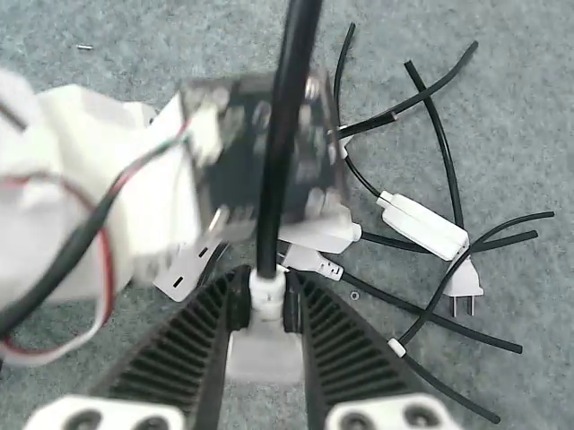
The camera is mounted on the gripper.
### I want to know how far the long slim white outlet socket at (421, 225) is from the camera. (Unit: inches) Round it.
Roughly 10 in

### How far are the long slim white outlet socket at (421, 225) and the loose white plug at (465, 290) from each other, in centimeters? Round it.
Roughly 6 cm

